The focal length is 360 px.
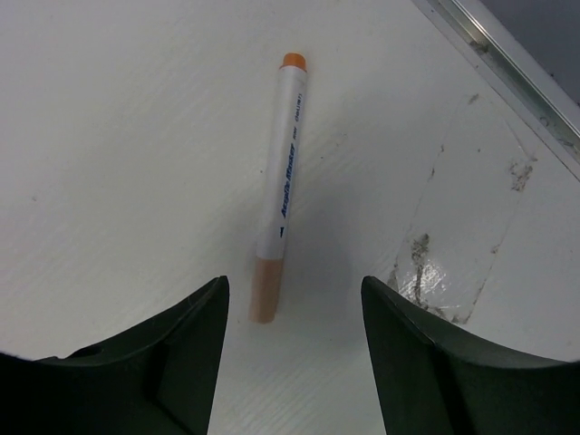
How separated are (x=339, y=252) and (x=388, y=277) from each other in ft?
0.086

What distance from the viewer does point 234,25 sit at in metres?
0.165

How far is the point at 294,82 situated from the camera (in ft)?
0.533

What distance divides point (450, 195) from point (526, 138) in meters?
0.045

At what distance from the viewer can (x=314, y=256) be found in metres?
0.169

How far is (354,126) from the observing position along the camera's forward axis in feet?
0.545

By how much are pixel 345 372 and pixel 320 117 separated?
0.401 ft

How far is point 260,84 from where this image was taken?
6.54 inches

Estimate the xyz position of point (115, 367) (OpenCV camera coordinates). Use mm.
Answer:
(-31, 25, 60)

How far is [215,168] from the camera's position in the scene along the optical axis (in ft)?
0.552

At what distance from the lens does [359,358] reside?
171mm

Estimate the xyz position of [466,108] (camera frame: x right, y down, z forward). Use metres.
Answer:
(0.079, -0.054, 0.165)

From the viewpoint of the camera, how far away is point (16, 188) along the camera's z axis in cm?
17.1

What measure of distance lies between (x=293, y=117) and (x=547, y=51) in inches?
4.85

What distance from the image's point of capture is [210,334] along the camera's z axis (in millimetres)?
117

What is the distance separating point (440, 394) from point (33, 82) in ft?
0.687

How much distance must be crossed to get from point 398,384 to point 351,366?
0.078m

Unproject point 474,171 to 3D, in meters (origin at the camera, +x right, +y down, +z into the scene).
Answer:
(0.083, -0.024, 0.166)
